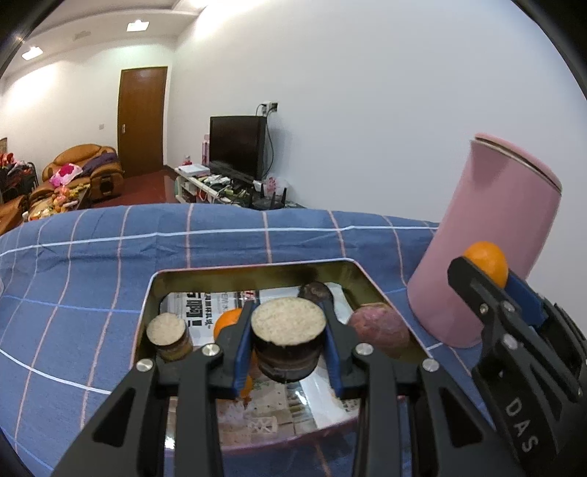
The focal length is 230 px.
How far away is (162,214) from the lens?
0.237 m

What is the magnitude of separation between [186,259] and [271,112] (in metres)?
1.514

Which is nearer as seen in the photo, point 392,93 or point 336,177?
point 392,93

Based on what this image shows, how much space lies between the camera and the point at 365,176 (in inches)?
40.79

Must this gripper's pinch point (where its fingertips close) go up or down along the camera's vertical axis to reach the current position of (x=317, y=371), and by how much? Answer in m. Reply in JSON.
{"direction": "down", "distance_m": 0.062}

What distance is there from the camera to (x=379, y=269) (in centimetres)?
27.1

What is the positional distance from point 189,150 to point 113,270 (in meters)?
2.985

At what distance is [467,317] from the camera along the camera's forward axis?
16.7 centimetres

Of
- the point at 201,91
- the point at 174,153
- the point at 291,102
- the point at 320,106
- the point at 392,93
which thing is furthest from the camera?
the point at 174,153

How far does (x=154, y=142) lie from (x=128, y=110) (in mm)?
855

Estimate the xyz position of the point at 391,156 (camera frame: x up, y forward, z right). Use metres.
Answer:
(0.439, 0.900, 0.484)

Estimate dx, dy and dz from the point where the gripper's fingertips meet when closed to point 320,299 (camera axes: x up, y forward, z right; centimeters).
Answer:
(-1.0, 7.5, 3.1)

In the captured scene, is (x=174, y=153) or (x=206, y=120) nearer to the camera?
(x=206, y=120)

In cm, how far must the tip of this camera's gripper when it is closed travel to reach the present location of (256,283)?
9.2

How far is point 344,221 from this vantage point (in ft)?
0.927

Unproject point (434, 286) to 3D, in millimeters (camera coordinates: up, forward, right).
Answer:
(-39, 204, 160)

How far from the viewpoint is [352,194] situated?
1.129 m

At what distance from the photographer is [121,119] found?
2.579 meters

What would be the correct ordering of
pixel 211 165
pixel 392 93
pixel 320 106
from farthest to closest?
pixel 211 165, pixel 320 106, pixel 392 93

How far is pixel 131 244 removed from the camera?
0.213 m

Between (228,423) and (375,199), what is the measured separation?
43.38 inches

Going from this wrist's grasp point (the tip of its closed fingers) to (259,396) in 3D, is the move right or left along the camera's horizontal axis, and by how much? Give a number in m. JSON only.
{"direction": "left", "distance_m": 0.020}

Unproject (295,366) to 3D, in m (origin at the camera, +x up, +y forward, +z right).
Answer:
(-0.049, 0.087, 0.004)

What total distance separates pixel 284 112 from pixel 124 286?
146.1 cm

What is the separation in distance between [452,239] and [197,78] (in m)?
3.153

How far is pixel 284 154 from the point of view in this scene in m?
1.401
